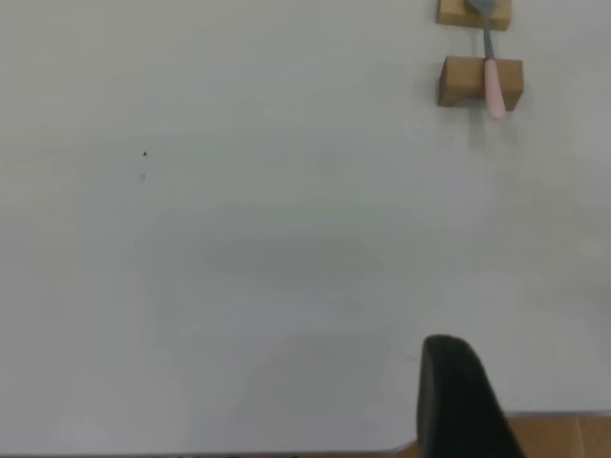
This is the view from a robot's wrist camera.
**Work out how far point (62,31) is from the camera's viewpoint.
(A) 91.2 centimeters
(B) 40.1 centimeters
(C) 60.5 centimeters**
(C)

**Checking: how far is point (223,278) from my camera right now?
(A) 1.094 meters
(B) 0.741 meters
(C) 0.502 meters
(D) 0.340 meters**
(C)

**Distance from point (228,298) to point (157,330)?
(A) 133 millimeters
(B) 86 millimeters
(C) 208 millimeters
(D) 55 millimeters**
(D)

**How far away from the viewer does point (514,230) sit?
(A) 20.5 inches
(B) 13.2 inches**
(A)

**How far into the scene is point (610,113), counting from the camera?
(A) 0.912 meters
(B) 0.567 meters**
(B)

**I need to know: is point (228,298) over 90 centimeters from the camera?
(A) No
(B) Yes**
(A)

